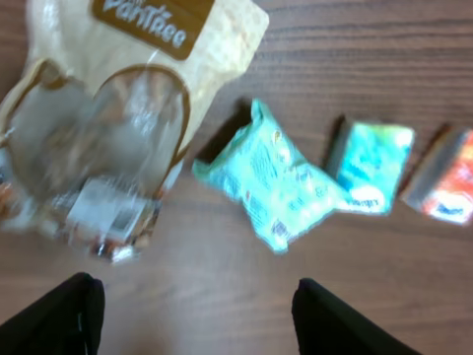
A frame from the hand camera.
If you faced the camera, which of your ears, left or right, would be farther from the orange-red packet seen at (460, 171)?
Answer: right
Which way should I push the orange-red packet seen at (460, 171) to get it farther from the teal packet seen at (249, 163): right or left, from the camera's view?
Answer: right
